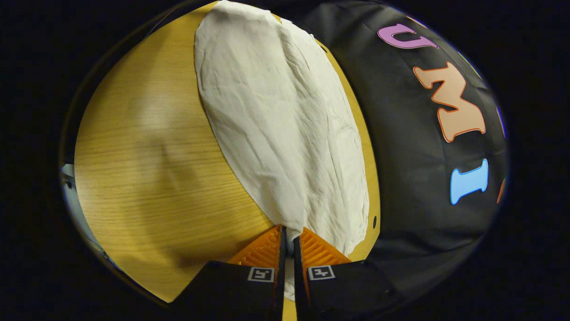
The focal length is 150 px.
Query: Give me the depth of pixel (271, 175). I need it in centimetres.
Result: 12.4 centimetres
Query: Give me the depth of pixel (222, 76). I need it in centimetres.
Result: 10.4 centimetres
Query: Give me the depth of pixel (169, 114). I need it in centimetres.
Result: 7.9 centimetres
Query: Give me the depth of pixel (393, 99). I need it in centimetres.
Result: 47.3 centimetres
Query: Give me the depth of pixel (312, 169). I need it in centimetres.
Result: 16.4 centimetres
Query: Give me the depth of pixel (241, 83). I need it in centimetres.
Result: 11.5 centimetres
